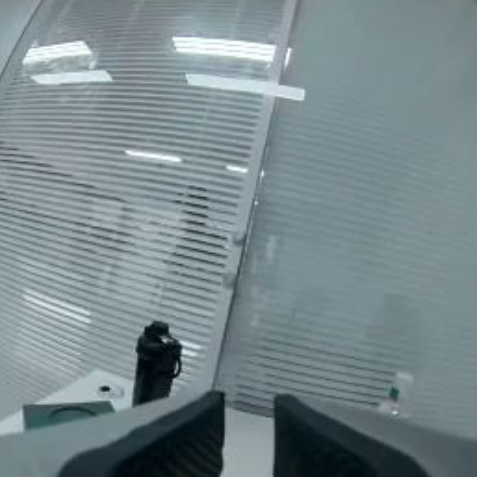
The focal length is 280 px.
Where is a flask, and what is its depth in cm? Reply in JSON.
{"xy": [154, 360], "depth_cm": 48.9}
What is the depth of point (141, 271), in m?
0.73
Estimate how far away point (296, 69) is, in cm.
72.0
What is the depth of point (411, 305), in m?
0.65
